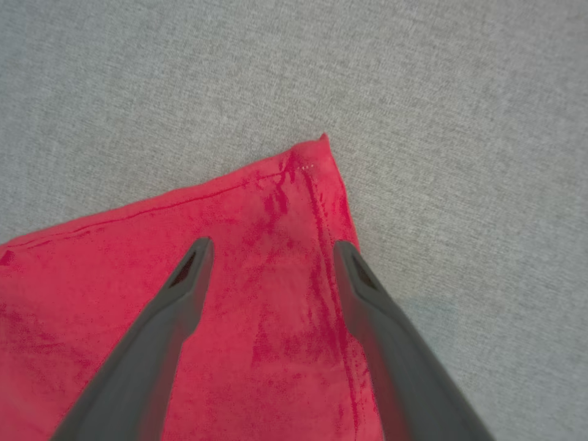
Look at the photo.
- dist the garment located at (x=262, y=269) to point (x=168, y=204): 5.9 cm
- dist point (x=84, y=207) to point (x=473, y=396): 22.8 cm
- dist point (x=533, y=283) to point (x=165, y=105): 20.3 cm
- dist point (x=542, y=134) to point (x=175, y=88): 18.0 cm
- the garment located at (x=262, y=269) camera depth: 15.3 cm
